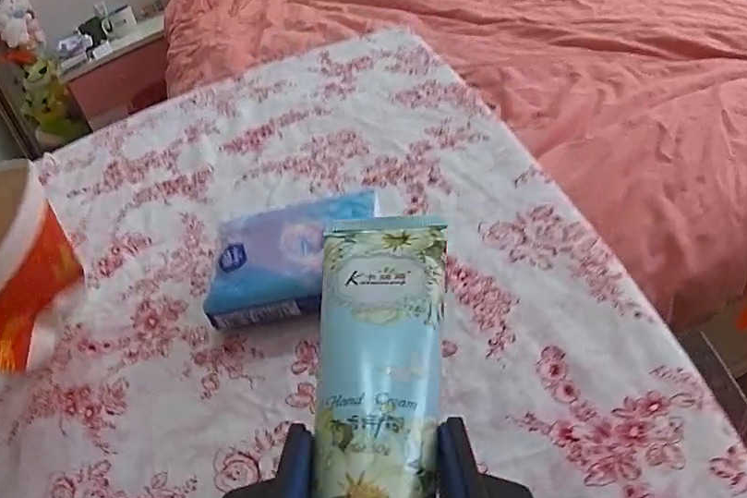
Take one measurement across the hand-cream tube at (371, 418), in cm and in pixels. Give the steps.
True size ≈ 2.7 cm
Edges: (314, 416), (440, 421)
Size in pixels = sqrt((440 - 314)^2 + (421 - 416)^2) = 126 px
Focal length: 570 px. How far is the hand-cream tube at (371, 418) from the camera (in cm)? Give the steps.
Depth = focal length * true size / size in pixels = 570 * 2.7 / 126 = 12.2 cm
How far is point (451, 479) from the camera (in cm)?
10.2
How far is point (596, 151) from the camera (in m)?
0.660
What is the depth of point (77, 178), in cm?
37.2
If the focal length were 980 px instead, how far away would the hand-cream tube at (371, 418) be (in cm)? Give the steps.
Depth = focal length * true size / size in pixels = 980 * 2.7 / 126 = 21.0 cm
